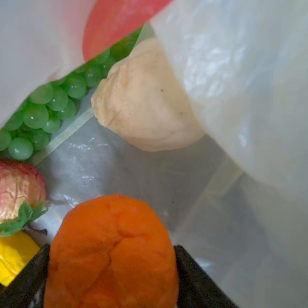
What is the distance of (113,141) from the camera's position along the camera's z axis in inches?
6.10

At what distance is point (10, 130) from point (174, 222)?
0.15m

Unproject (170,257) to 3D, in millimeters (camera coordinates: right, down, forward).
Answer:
(6, 41, 77)

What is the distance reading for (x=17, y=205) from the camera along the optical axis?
3.96 inches

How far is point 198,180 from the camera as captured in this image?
159 millimetres

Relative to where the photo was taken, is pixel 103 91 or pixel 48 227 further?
pixel 48 227

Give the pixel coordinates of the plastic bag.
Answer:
[278,93]

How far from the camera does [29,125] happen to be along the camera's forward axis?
110 mm

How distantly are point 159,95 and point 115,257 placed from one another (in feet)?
0.26

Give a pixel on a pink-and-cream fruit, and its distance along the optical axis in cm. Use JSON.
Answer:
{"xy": [3, 192], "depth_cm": 9.6}

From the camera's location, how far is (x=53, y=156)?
0.482ft

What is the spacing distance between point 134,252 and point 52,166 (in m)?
0.12

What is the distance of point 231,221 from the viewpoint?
0.16 metres

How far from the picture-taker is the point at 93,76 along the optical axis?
0.14m

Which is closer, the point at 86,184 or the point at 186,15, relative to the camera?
the point at 186,15

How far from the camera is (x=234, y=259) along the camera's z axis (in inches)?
6.10

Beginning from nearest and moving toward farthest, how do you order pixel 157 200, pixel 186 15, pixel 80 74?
pixel 186 15 < pixel 80 74 < pixel 157 200

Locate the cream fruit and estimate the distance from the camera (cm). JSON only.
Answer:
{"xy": [145, 101], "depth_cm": 9.9}

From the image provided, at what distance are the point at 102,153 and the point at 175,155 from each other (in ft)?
0.21

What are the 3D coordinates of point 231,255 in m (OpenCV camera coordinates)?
(0.058, 0.076, 0.155)
